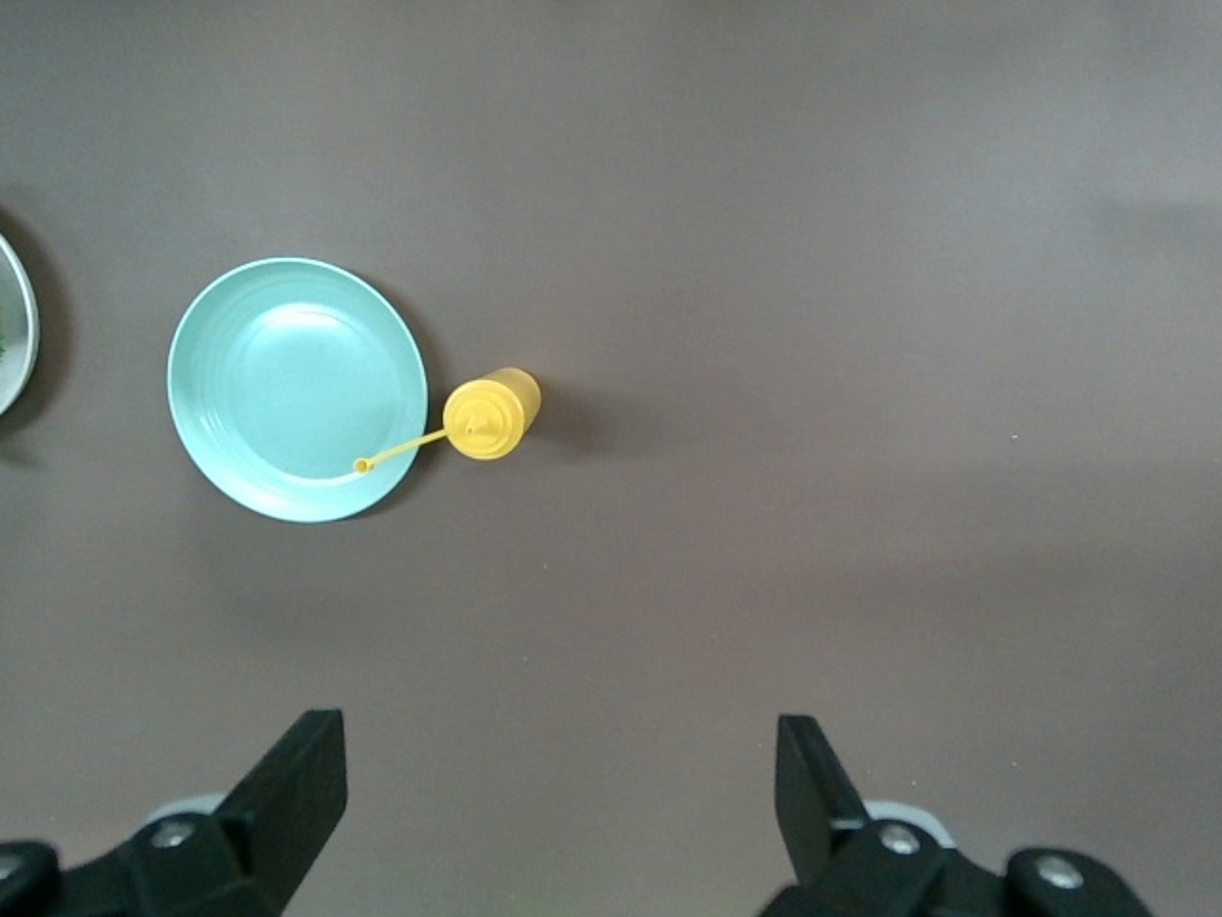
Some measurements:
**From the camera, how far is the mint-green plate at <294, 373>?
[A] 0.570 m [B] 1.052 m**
A

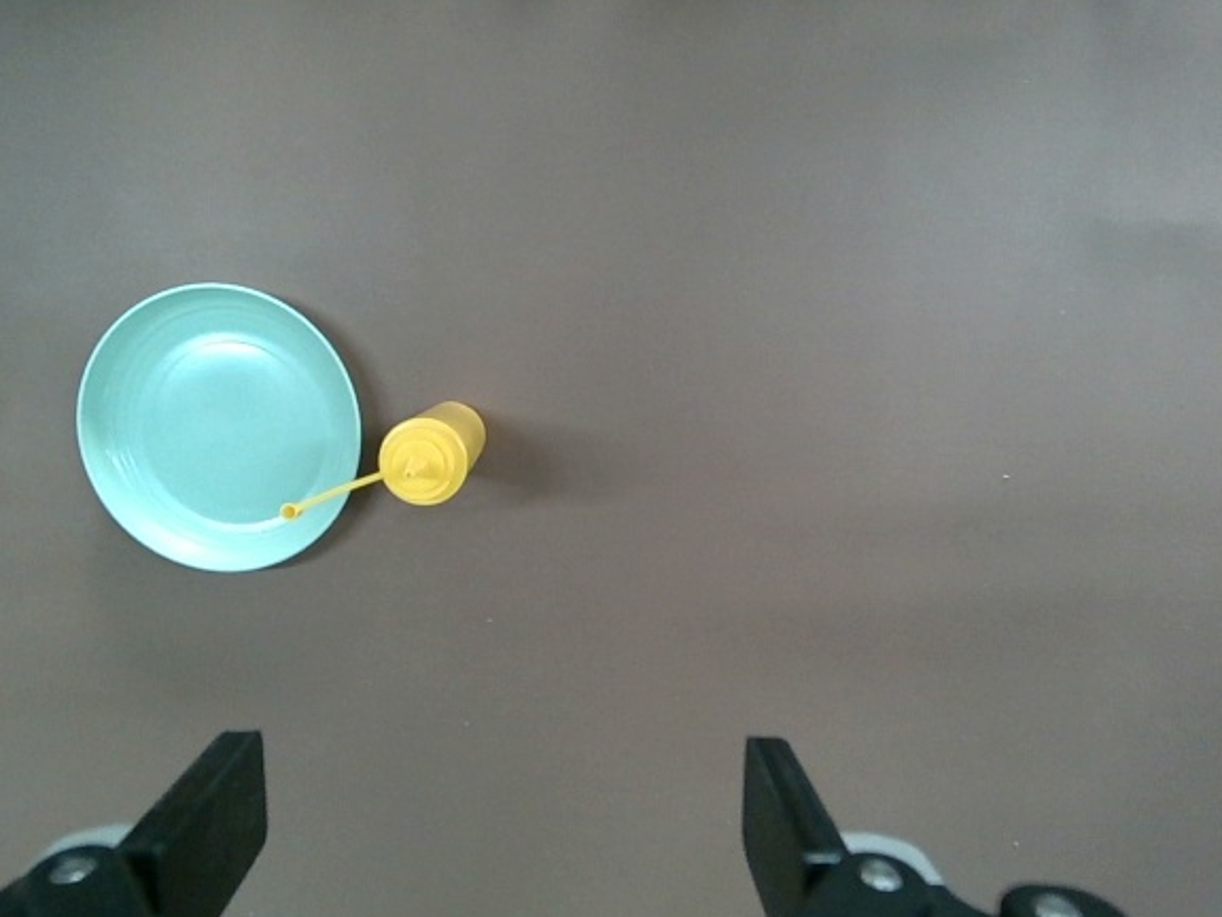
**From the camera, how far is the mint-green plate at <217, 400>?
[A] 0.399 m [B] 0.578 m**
B

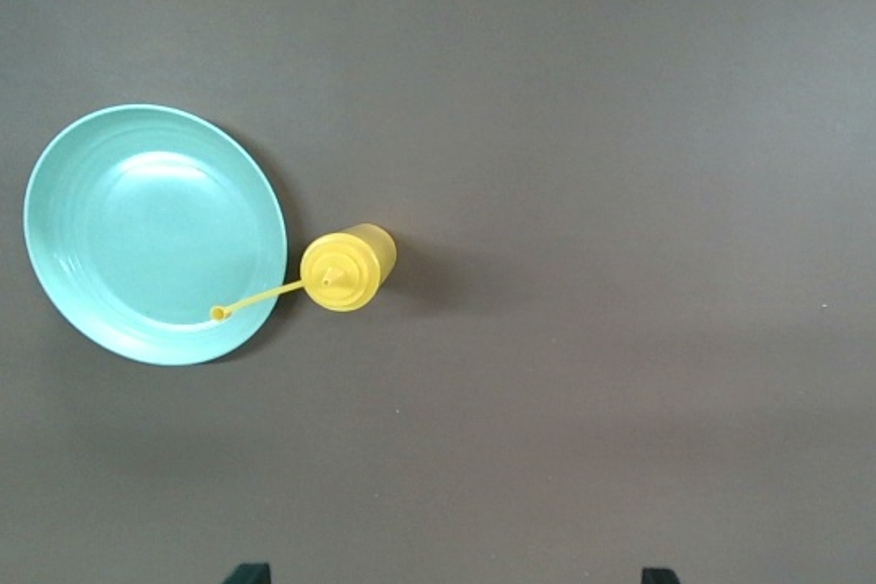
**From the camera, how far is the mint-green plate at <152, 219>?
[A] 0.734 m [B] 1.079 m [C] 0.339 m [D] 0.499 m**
D

